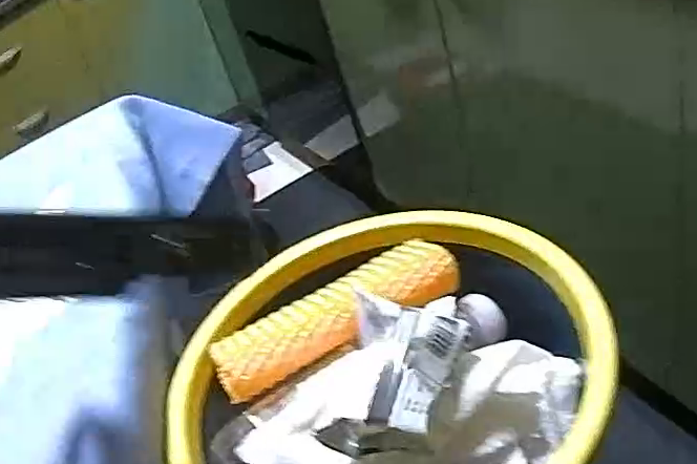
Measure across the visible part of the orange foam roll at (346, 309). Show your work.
True size ~ 14.1 cm
Endpoints: (217, 378), (451, 255)
Size in the image = sqrt((451 - 217)**2 + (378 - 255)**2) = 264 px
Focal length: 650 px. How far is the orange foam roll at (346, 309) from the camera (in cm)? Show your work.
Depth = focal length * true size / size in the image = 650 * 14.1 / 264 = 34.7 cm
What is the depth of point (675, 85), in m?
0.595
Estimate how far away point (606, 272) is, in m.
0.908
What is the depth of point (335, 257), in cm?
39.8
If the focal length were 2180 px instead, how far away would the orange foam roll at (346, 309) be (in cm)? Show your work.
Depth = focal length * true size / size in the image = 2180 * 14.1 / 264 = 116.4 cm
